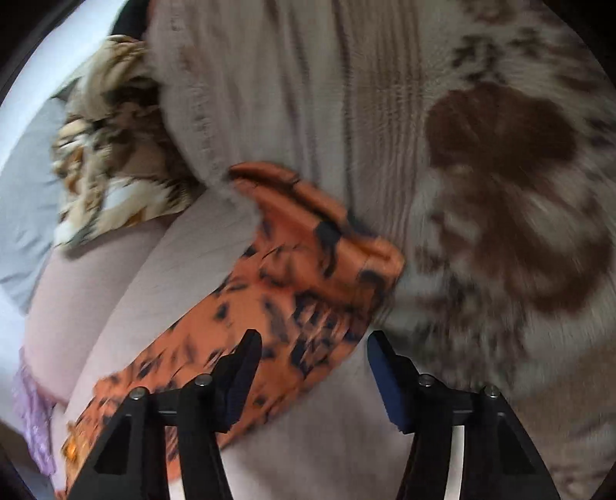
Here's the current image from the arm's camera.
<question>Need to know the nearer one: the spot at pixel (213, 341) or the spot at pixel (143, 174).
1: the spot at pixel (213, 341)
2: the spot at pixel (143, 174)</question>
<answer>1</answer>
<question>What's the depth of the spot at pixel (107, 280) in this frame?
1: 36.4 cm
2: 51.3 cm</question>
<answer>1</answer>
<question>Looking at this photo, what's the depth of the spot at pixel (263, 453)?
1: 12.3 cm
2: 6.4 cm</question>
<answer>1</answer>
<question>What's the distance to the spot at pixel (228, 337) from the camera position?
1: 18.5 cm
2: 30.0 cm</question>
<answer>1</answer>
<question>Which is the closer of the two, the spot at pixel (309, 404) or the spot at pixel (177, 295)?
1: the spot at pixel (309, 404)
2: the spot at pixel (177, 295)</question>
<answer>1</answer>
